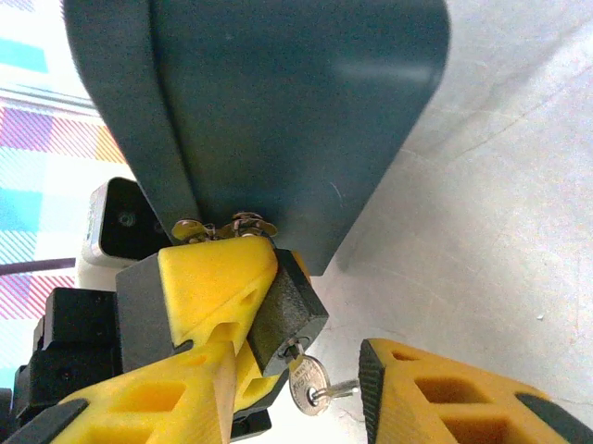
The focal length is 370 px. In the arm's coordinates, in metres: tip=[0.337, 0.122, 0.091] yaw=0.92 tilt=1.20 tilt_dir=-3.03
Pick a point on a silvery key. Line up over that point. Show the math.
Silvery key: at (306, 381)
Spot straight below the gripper: (494, 347)
Offset right in the image ≈ -0.012 m
Offset up in the image ≈ -0.008 m
Image right, in the arm's axes = (cos(yaw), sin(yaw)) = (cos(0.92), sin(0.92)) = (0.606, 0.796)
Image up, in the arm's axes = (-sin(yaw), cos(yaw)) = (-0.796, 0.606)
Move = offset right · image right + offset up · image up = -0.012 · (0.606, 0.796) + (-0.008) · (-0.796, 0.606) = (-0.001, -0.014) m
Goal = tip + move = (0.337, 0.122) + (-0.001, -0.014) = (0.336, 0.108) m
Length of the move = √((-0.001)² + (-0.014)²) = 0.014 m
Lined up to begin with (within 0.02 m)? 0.014 < 0.02, so yes
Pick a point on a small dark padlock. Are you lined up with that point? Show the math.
Small dark padlock: at (289, 314)
Spot straight below the gripper: (494, 347)
Offset right in the image ≈ -0.013 m
Offset up in the image ≈ 0.011 m
Image right, in the arm's axes = (cos(yaw), sin(yaw)) = (cos(0.92), sin(0.92)) = (0.606, 0.796)
Image up, in the arm's axes = (-sin(yaw), cos(yaw)) = (-0.796, 0.606)
Move = offset right · image right + offset up · image up = -0.013 · (0.606, 0.796) + 0.011 · (-0.796, 0.606) = (-0.017, -0.004) m
Goal = tip + move = (0.337, 0.122) + (-0.017, -0.004) = (0.320, 0.118) m
Length of the move = √((-0.017)² + (-0.004)²) = 0.017 m
Lined up (within 0.02 m)? 0.017 < 0.02, so yes
